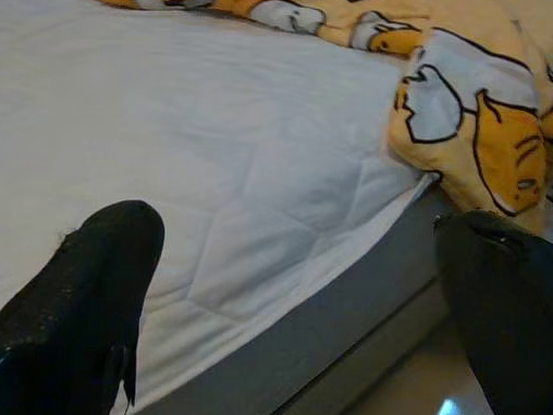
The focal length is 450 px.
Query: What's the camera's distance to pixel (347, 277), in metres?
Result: approximately 0.500 m
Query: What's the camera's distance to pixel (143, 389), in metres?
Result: approximately 0.362 m
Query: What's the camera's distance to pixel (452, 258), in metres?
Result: approximately 0.094 m
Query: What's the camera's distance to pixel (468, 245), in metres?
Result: approximately 0.087 m
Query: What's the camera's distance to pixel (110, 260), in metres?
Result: approximately 0.073 m
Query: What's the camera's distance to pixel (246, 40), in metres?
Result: approximately 0.681 m
